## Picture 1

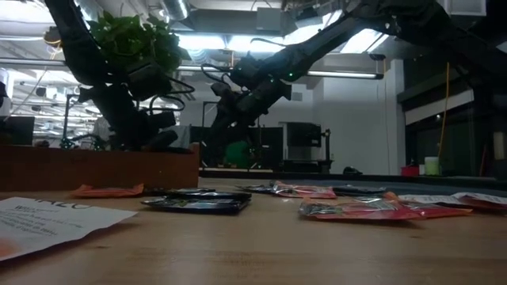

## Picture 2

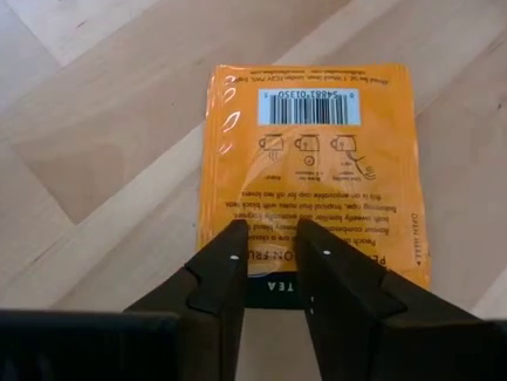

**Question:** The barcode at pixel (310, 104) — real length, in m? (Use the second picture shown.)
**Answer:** 0.027 m

